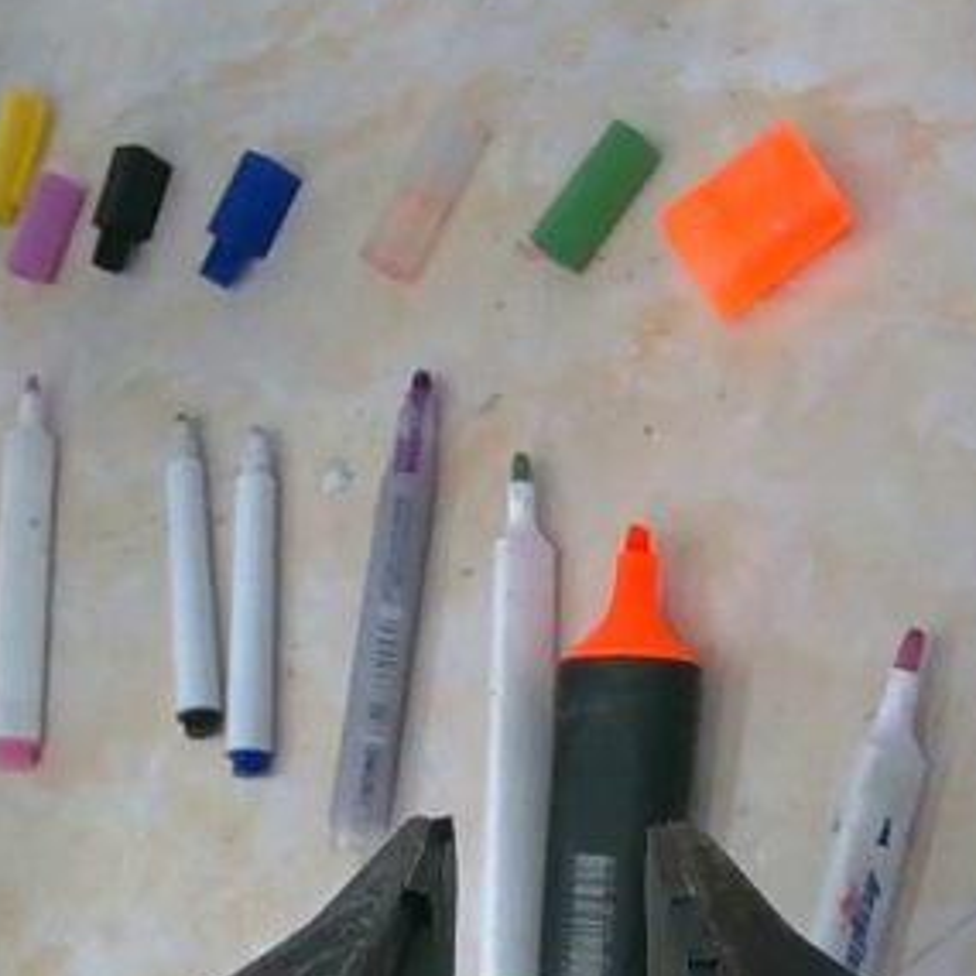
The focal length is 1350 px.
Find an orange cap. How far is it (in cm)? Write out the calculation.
Location: (768, 207)
Edges: (688, 272), (822, 171)
Size in the image = √((822 − 688)² + (272 − 171)²) = 168 px
True size ≈ 3.0 cm
Depth = focal length × true size ÷ size in the image = 1350 × 3.0 ÷ 168 = 24.1 cm
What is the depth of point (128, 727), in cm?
32.6
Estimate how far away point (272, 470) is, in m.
0.319
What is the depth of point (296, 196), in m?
0.338
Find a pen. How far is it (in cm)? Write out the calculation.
Location: (409, 481)
Edges: (356, 847), (423, 373)
Size in the image = √((423 − 356)² + (847 − 373)²) = 479 px
True size ≈ 10.3 cm
Depth = focal length × true size ÷ size in the image = 1350 × 10.3 ÷ 479 = 29.0 cm
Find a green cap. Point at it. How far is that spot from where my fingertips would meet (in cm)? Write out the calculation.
Where the fingertips would meet: pixel (554, 861), depth ≈ 14.9 cm
Green cap: pixel (614, 169), depth ≈ 27.6 cm
Ahead = object depth − fingertip depth = 27.6 − 14.9 = 12.7 cm
Right of the fingertips ≈ 0.9 cm
Down from the fingertips ≈ -12.5 cm
Distance = √(ahead² + right² + down²) = √(12.7² + 0.9² + (-12.5)²) = 17.8 cm
